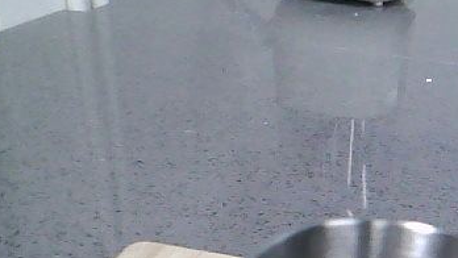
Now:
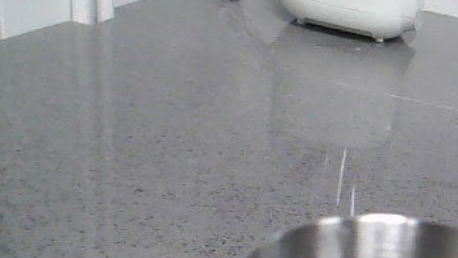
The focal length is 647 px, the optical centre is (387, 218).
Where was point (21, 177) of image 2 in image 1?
[21, 157]
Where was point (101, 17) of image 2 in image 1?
[97, 4]
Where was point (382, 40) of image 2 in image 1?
[380, 3]
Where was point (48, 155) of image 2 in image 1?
[47, 136]
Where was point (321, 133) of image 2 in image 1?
[321, 96]
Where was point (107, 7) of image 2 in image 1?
out of view
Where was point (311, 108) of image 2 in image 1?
[310, 74]
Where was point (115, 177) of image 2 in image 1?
[114, 151]
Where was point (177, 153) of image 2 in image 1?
[175, 125]
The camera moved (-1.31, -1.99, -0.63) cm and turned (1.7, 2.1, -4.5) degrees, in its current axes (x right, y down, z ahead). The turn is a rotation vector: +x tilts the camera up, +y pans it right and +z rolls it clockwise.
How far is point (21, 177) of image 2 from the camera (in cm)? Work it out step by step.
In image 1: (21, 157)
Lens distortion: too large to triangulate
Depth ≈ 43.0 cm
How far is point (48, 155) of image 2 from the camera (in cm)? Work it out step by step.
In image 1: (47, 136)
Lens distortion: small
With the camera's turn undone = (47, 136) rotated by (-1.7, -2.1, 4.5) degrees = (25, 126)
Shift in y = 126 − 155 = -29 px
Pixels from centre = 126 − 218 = -92 px
Depth = (focal length × move down − pixels from centre × move ahead) ÷ shift = (647 × (-1.99) − (-92) × (-0.63)) ÷ (-29) = (-1287.53 − 57.96) ÷ (-29) = -1345.49 ÷ (-29) = 46.4 cm
